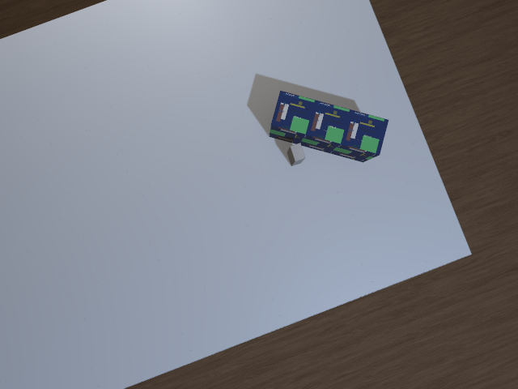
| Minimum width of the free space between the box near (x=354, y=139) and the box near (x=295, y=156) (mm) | 10 mm |
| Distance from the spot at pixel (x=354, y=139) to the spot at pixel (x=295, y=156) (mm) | 98 mm |
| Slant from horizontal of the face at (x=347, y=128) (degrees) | 0 degrees |
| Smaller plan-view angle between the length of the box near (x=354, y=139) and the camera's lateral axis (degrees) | 15 degrees |
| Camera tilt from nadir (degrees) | 2 degrees |
